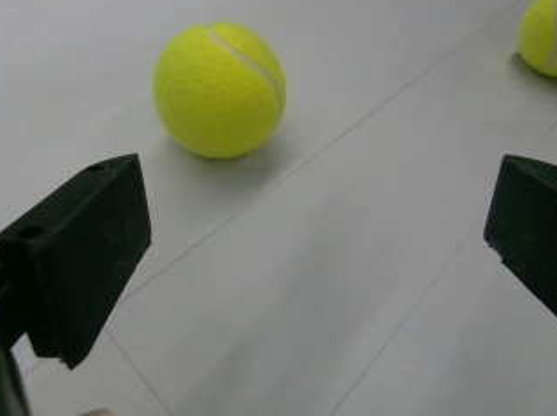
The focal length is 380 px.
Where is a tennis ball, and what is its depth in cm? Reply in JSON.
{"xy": [220, 81], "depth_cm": 16.7}
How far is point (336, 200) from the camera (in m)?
0.204
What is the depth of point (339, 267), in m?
0.180
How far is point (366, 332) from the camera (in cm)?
16.2
